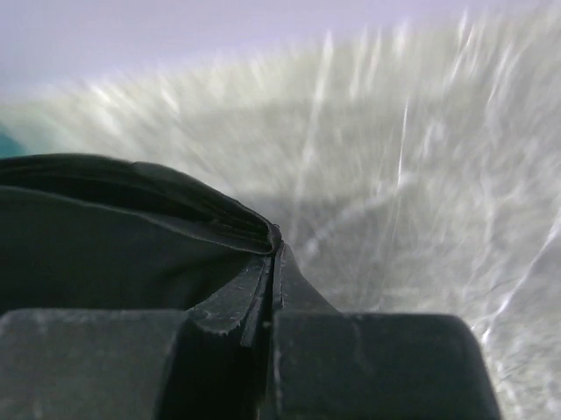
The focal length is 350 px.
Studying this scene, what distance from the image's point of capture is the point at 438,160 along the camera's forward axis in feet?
1.351

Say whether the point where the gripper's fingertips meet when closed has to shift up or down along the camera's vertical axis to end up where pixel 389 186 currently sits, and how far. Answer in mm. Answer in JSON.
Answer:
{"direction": "up", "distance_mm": 45}

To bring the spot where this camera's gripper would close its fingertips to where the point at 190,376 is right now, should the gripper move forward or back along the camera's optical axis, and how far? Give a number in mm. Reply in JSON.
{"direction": "back", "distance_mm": 112}

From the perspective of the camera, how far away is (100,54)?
0.469 m

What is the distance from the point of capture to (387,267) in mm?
410

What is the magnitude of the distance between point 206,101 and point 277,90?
0.343ft

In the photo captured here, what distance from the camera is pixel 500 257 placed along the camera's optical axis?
0.385 metres

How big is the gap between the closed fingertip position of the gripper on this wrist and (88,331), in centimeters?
11.7

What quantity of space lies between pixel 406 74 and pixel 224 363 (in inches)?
17.90

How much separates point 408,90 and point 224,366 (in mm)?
444

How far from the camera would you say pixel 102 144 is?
1.711 ft

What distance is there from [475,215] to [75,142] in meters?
0.576

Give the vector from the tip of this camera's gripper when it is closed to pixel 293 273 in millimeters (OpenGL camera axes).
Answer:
(7, -2, 43)

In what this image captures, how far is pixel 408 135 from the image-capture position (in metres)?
0.423

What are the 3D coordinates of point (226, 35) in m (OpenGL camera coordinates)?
(-0.079, 0.223, -0.441)

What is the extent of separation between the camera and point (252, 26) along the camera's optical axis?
42.6 cm

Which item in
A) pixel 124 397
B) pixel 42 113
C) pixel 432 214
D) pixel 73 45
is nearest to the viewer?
pixel 124 397

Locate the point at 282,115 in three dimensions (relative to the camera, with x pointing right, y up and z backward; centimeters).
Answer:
(-0.7, 12.4, -46.2)

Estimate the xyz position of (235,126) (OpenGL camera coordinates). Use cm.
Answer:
(-7.2, 11.3, -47.5)

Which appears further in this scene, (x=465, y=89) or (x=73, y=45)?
(x=73, y=45)

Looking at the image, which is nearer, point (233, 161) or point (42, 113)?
point (233, 161)

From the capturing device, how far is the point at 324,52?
460 millimetres

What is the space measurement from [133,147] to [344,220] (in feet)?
1.072

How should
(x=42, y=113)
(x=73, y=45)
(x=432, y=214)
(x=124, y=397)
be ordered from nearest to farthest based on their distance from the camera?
1. (x=124, y=397)
2. (x=432, y=214)
3. (x=73, y=45)
4. (x=42, y=113)

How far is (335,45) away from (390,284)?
0.318 metres

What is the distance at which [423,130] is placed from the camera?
1.377 feet
